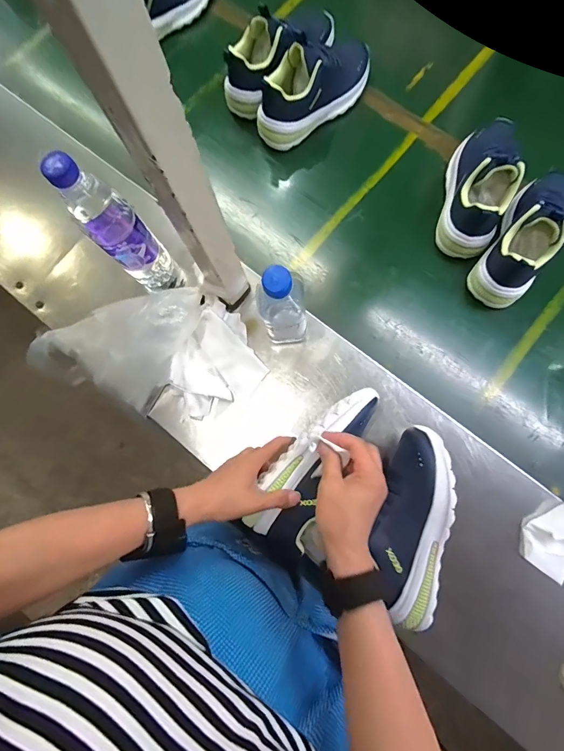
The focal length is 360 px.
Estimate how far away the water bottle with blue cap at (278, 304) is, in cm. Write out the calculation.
Opposite edges: (277, 264), (285, 344)
Real size parallel to the image plane ≈ 10.5 cm
Size in the image = sqrt((285 - 277)^2 + (344 - 264)^2) = 80 px
Distance = focal length * real size / size in the image = 360 * 10.5 / 80 = 47.2 cm
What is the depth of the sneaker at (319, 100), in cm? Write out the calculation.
Opposite edges: (256, 125), (368, 49)
Real size parallel to the image plane ≈ 22.0 cm
Size in the image = sqrt((368 - 256)^2 + (125 - 49)^2) = 135 px
Distance = focal length * real size / size in the image = 360 * 22.0 / 135 = 58.7 cm
